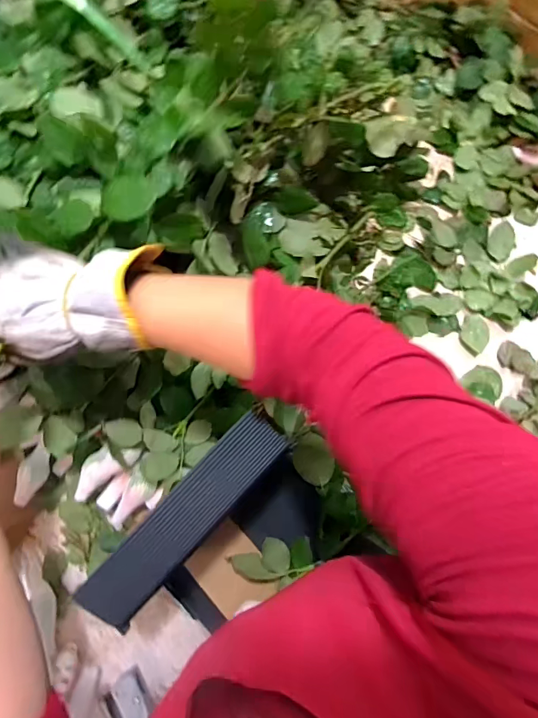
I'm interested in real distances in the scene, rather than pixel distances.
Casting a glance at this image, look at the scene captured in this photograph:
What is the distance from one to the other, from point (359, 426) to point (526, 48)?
2.863ft

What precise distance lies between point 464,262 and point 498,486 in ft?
1.842

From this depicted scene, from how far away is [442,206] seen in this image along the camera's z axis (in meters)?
0.730

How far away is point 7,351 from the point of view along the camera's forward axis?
0.384 metres

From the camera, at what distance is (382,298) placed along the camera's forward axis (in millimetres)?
647

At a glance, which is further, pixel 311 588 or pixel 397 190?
pixel 397 190

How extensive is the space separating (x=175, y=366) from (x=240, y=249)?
0.191 m

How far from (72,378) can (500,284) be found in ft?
2.143

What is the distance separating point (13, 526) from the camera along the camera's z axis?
552mm

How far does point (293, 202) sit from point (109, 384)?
0.353m

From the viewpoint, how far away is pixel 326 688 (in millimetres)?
215

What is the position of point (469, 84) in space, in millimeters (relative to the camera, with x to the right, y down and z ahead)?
(358, -491, 763)

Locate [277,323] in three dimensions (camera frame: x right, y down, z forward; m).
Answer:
(0.006, -0.025, 0.303)

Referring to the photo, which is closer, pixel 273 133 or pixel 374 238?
pixel 273 133

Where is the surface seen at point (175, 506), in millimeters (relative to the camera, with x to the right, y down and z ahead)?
(-84, 132, 382)

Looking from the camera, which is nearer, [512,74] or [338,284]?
[338,284]

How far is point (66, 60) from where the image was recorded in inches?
22.45

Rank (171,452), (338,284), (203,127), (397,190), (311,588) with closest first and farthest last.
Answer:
(311,588) → (203,127) → (171,452) → (338,284) → (397,190)

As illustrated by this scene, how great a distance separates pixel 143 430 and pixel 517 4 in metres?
0.932

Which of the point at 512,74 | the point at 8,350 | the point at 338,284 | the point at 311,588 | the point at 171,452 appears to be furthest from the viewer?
the point at 512,74

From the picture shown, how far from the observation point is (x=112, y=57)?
585 millimetres

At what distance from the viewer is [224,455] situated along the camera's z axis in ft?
1.302

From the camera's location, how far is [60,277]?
361mm
